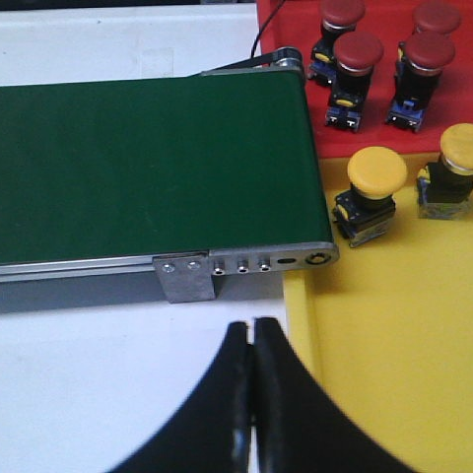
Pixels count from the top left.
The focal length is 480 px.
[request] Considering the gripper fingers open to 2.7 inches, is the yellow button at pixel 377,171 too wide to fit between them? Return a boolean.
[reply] False
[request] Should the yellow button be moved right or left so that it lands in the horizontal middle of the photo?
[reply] Left.
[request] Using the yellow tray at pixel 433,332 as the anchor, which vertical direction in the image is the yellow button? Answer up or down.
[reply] Up.
